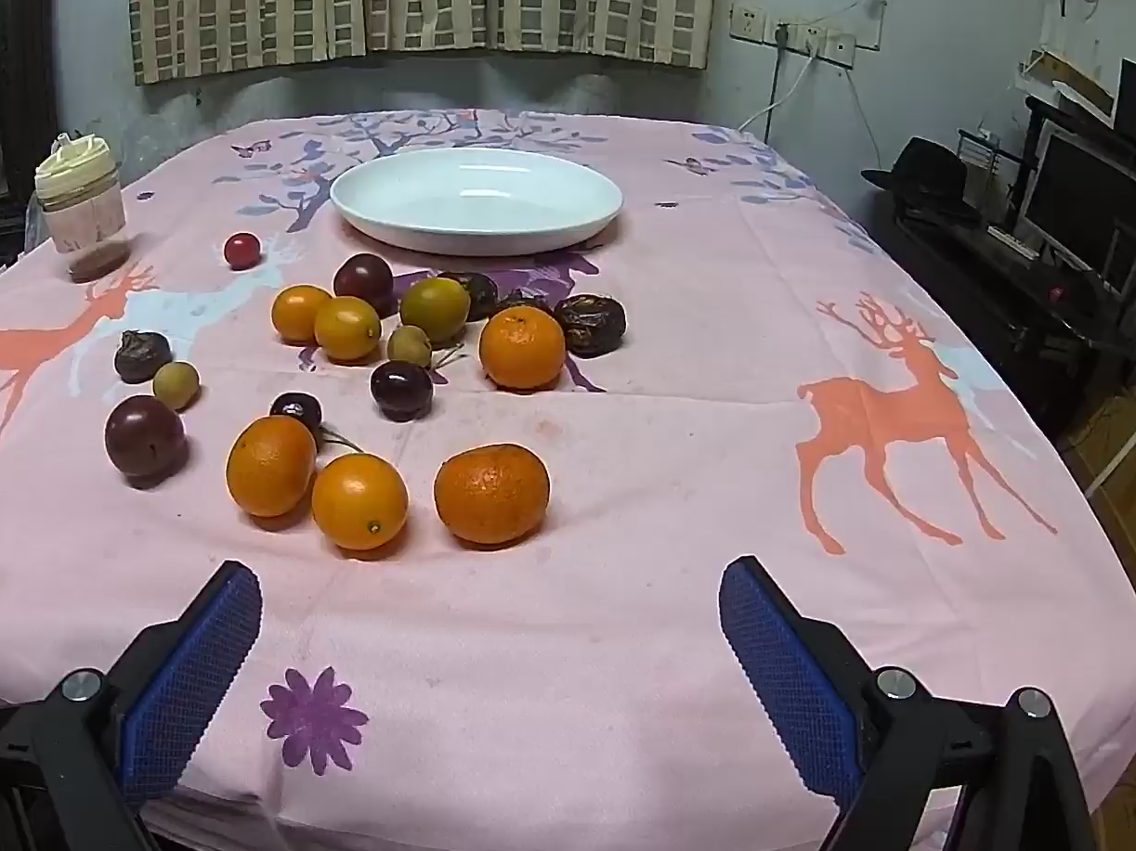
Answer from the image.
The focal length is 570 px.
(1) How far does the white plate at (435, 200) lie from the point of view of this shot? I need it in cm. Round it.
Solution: ~52 cm.
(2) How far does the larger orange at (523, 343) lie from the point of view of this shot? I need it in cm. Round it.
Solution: ~29 cm.
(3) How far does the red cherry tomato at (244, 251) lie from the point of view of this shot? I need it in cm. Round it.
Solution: ~42 cm.
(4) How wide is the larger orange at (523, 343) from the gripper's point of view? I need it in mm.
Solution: ~44 mm.
